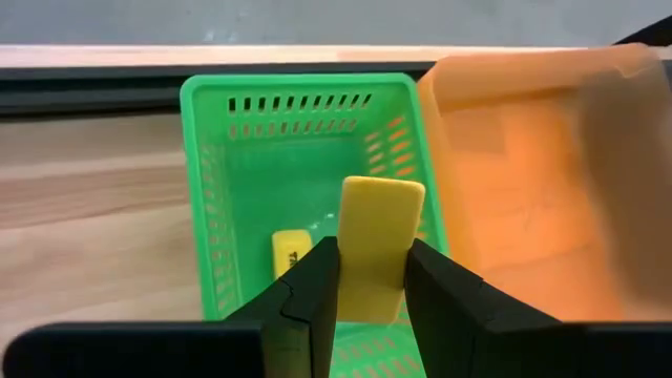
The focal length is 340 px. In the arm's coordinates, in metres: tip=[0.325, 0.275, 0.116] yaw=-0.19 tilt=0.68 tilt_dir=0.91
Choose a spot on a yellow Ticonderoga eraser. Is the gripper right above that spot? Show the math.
Yellow Ticonderoga eraser: pixel (381, 201)
Going straight down, the gripper lands at: (370, 252)
Offset right in the image: about -0.006 m (measured parallel to the ground, though from here the point appears right of the landing spot)
Offset up in the image: about 0.012 m
Image right, in the arm's axes = (cos(yaw), sin(yaw)) = (cos(-0.19), sin(-0.19)) = (0.982, -0.189)
Image up, in the arm's axes = (-sin(yaw), cos(yaw)) = (0.189, 0.982)
Move = offset right * image right + offset up * image up = -0.006 * (0.982, -0.189) + 0.012 * (0.189, 0.982) = (-0.004, 0.013) m
Goal = tip + move = (0.325, 0.275) + (-0.004, 0.013) = (0.321, 0.288) m
Length of the move = sqrt((-0.004)^2 + 0.013^2) = 0.014 m
Lined up (within 0.02 m)? 0.014 < 0.02, so yes
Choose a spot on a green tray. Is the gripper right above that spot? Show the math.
Green tray: pixel (288, 131)
Going straight down, the gripper lands at: (370, 252)
Offset right in the image: about -0.013 m
Offset up in the image: about 0.076 m
Image right, in the arm's axes = (cos(yaw), sin(yaw)) = (cos(-0.19), sin(-0.19)) = (0.982, -0.189)
Image up, in the arm's axes = (-sin(yaw), cos(yaw)) = (0.189, 0.982)
Move = offset right * image right + offset up * image up = -0.013 * (0.982, -0.189) + 0.076 * (0.189, 0.982) = (0.002, 0.077) m
Goal = tip + move = (0.325, 0.275) + (0.002, 0.077) = (0.327, 0.352) m
Length of the move = sqrt(0.002^2 + 0.077^2) = 0.077 m
Lined up (within 0.02 m)? 0.077 >= 0.02, so no
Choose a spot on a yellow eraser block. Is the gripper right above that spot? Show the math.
Yellow eraser block: pixel (292, 243)
Going straight down, the gripper lands at: (370, 252)
Offset right in the image: about -0.006 m
Offset up in the image: about 0.012 m
Image right, in the arm's axes = (cos(yaw), sin(yaw)) = (cos(-0.19), sin(-0.19)) = (0.982, -0.189)
Image up, in the arm's axes = (-sin(yaw), cos(yaw)) = (0.189, 0.982)
Move = offset right * image right + offset up * image up = -0.006 * (0.982, -0.189) + 0.012 * (0.189, 0.982) = (-0.004, 0.013) m
Goal = tip + move = (0.325, 0.275) + (-0.004, 0.013) = (0.321, 0.288) m
Length of the move = sqrt((-0.004)^2 + 0.013^2) = 0.014 m
Lined up (within 0.02 m)? 0.014 < 0.02, so yes
